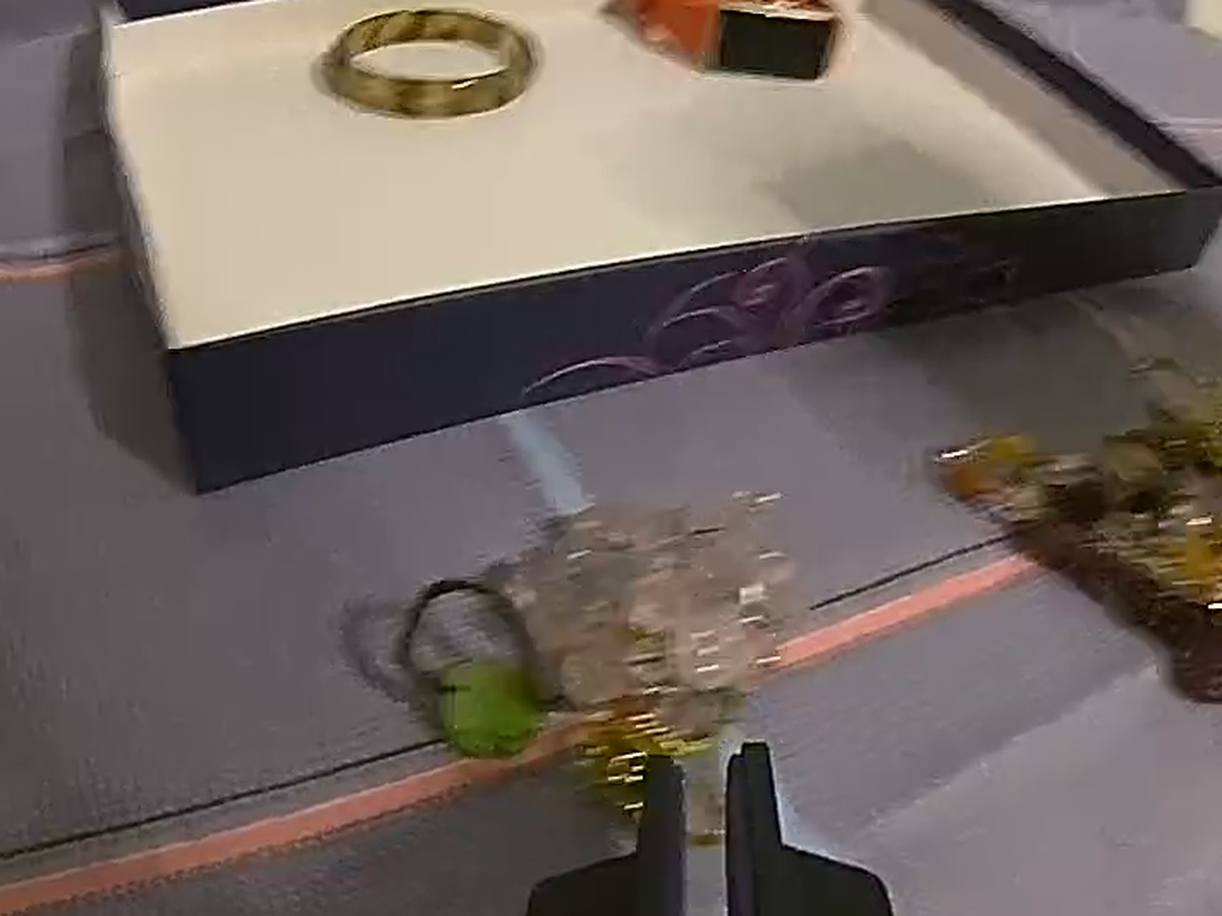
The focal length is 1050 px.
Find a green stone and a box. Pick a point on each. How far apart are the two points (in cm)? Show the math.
Green stone: at (495, 714), depth ≈ 15.0 cm
Box: at (351, 279), depth ≈ 21.7 cm
Difference across the image ≈ 9.3 cm
Depth difference = 21.7 − 15.0 = 6.7 cm
Distance = √(difference across the image² + depth difference²) = √(9.3² + 6.7²) = 11.5 cm
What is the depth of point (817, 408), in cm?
21.8
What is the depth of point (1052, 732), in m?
0.172
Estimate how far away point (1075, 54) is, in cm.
41.9
